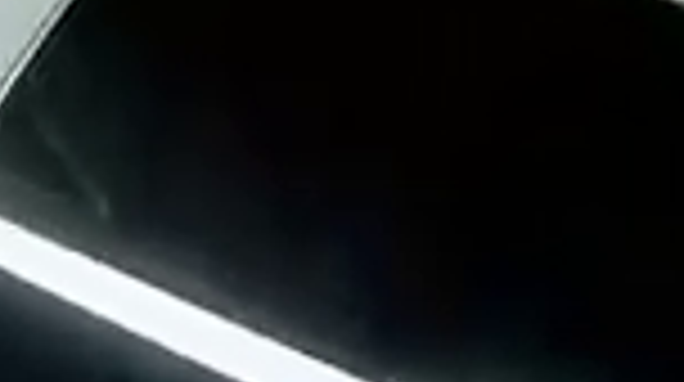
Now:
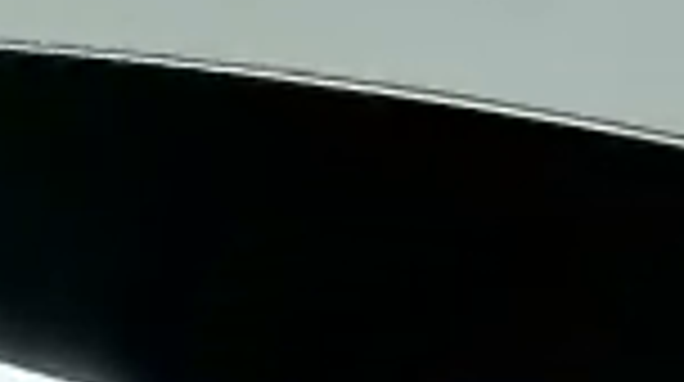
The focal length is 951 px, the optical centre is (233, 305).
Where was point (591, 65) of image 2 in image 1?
out of view
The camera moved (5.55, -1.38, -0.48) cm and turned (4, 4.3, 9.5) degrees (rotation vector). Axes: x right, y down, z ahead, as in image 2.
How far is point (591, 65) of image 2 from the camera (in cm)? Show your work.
In image 1: out of view, so can't triangulate
Depth ≈ 16.9 cm
